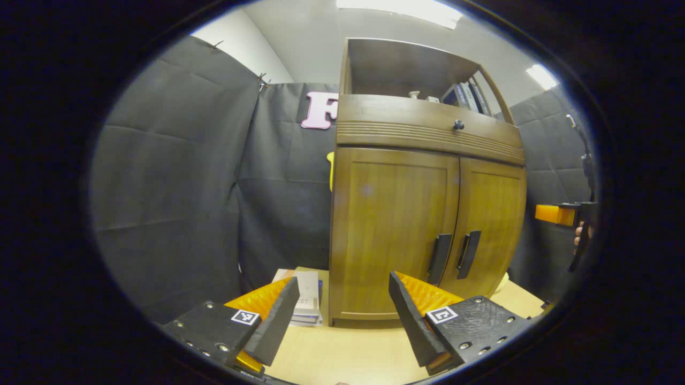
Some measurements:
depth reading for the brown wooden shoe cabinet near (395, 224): 11cm.
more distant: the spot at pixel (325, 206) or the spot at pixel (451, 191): The spot at pixel (325, 206).
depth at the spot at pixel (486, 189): 10cm.
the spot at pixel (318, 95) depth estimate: 29cm.
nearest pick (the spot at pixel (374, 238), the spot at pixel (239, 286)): The spot at pixel (374, 238).
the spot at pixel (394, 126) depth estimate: 10cm.
